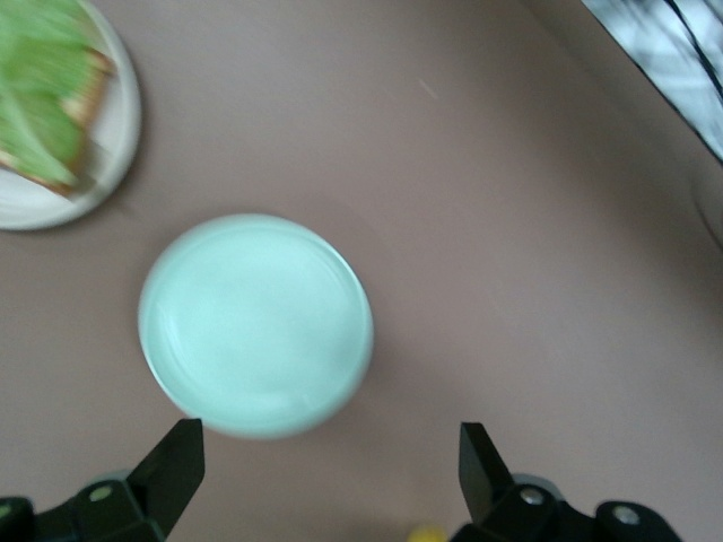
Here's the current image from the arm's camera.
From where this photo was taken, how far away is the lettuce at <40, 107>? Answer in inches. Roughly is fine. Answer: Around 13 inches.
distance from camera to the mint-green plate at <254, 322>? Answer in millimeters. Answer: Looks like 408 millimeters.
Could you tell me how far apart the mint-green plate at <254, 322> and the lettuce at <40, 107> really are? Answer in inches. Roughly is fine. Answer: About 9 inches, straight-line.
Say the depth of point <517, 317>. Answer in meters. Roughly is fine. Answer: 0.45 meters or so.
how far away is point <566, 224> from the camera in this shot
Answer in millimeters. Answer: The camera is 438 millimeters from point <566, 224>.
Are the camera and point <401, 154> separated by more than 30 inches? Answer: no
